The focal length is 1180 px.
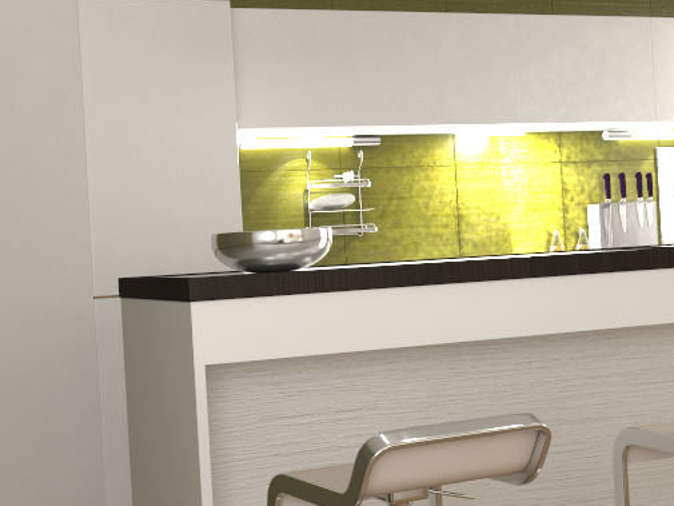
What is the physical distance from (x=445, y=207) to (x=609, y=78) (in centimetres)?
84

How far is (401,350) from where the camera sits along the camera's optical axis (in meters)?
3.04

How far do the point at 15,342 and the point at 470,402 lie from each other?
1.52 metres

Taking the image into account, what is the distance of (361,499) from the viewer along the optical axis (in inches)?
81.9

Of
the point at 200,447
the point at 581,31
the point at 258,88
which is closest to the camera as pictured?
the point at 200,447

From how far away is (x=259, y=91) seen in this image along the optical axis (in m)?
4.26

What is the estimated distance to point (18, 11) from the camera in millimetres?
3778

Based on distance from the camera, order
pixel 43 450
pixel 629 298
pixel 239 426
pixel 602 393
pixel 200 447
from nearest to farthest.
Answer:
1. pixel 200 447
2. pixel 239 426
3. pixel 629 298
4. pixel 602 393
5. pixel 43 450

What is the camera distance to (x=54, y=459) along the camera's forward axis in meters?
3.80

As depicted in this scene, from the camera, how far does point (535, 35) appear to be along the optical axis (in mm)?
4742

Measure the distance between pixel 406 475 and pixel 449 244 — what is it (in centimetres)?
286

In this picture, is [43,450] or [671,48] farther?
[671,48]

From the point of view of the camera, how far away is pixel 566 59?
480 cm

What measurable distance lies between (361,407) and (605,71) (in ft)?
7.94

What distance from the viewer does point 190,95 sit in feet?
13.2

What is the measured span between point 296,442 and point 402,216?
2.07 metres

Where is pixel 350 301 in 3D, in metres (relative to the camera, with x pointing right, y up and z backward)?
(0.03, -0.11, -2.76)

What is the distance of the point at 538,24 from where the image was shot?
4747 mm

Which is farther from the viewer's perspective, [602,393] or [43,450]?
[43,450]

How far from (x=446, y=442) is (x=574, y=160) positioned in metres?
3.26

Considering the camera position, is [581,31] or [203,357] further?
[581,31]

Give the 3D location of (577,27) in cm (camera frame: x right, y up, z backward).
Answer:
(96, 91, -482)

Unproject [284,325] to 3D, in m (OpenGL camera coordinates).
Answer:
(-0.12, -0.16, -2.69)
